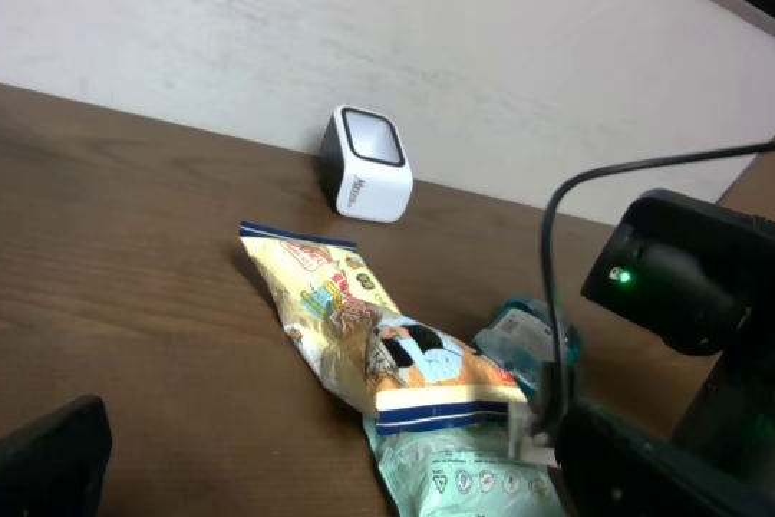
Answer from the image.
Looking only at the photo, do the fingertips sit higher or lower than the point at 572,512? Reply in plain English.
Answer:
In the photo, the fingertips appear higher than the point at 572,512.
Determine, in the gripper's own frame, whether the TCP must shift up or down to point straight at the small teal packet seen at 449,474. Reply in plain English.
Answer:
In the gripper frame, the vertical direction toward the small teal packet seen at 449,474 is down.
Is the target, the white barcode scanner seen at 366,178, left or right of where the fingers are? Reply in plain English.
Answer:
In this image, the white barcode scanner seen at 366,178 sits on the gripper's right.
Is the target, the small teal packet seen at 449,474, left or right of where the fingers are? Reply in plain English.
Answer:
In this image, the small teal packet seen at 449,474 sits on the gripper's right.
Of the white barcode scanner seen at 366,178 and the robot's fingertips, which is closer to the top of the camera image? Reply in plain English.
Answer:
The white barcode scanner seen at 366,178 is closer to the top edge than the robot's fingertips.
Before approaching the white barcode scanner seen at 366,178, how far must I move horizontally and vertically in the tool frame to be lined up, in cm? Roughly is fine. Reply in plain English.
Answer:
The sideways and vertical offset from the gripper's axis to the white barcode scanner seen at 366,178 is 4 centimetres to the right and 7 centimetres down.
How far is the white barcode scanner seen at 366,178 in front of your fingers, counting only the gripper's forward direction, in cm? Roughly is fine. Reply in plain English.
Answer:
The approach-axis offset between the TCP and the white barcode scanner seen at 366,178 is 41 centimetres.
